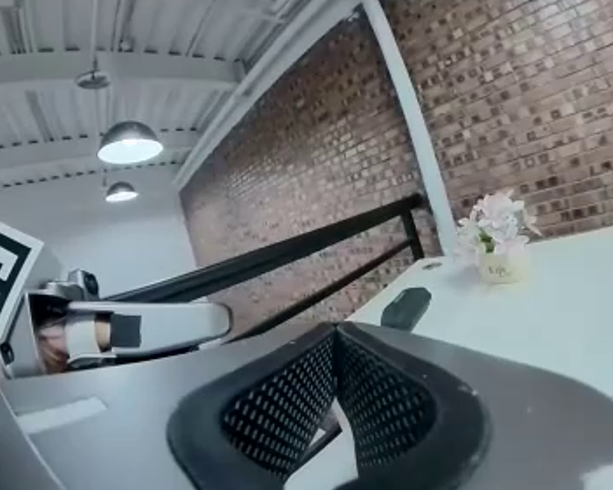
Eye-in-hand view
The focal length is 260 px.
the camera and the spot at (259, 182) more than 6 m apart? No
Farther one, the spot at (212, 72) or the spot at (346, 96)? spot at (212, 72)
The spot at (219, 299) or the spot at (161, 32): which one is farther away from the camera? spot at (219, 299)
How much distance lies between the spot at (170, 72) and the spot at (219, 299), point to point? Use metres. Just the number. 3.94
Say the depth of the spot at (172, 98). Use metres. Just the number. 2.88
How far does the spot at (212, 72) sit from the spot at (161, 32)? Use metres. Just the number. 0.67
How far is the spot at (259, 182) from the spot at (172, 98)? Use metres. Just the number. 1.69
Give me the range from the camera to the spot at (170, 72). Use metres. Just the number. 2.03
